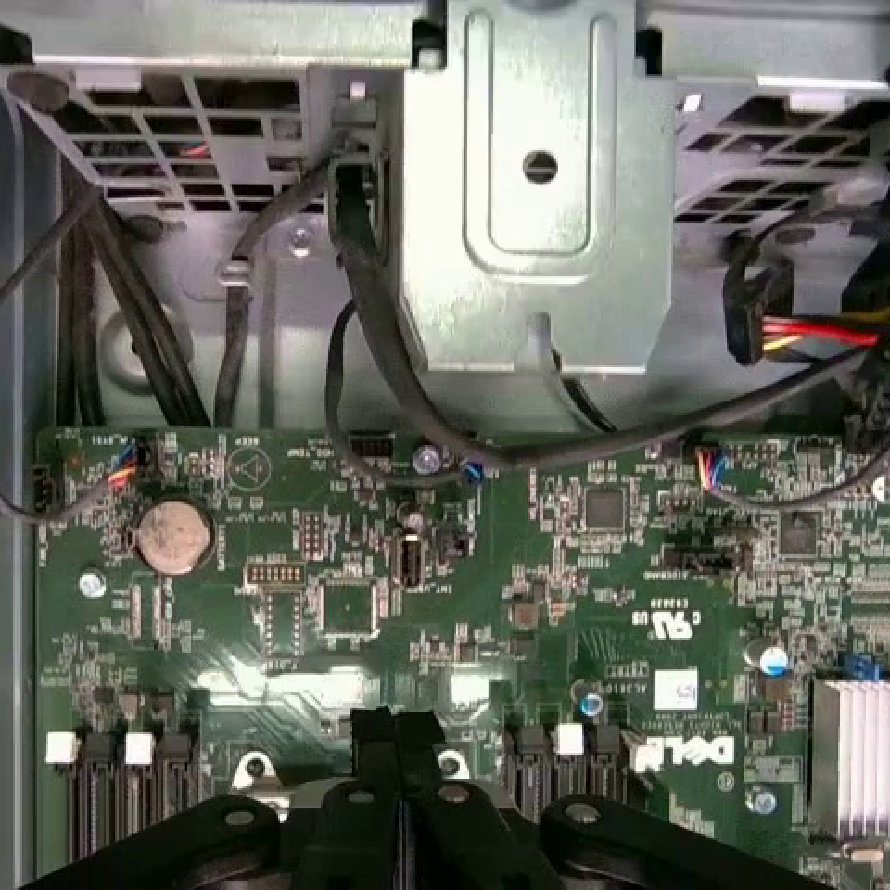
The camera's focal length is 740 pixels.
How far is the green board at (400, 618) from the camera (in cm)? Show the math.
Physical size ≈ 22.8 cm
Edge pixels: (38, 567), (812, 676)
Apparent size = √((812 − 38)² + (676 − 567)²) = 782 px
Distance = focal length × physical size ÷ apparent size = 740 × 22.8 ÷ 782 = 21.6 cm
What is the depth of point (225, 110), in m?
0.146
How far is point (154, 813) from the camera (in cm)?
20.5
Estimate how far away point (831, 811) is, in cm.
20.8
